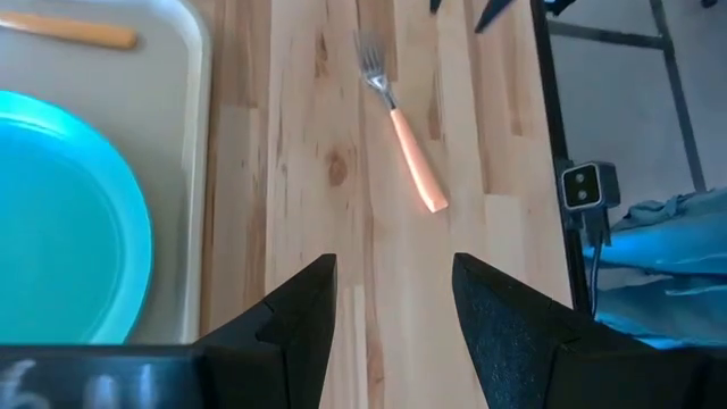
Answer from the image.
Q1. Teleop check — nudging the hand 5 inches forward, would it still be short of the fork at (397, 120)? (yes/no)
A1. yes

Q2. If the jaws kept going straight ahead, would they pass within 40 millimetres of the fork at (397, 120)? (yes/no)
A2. yes

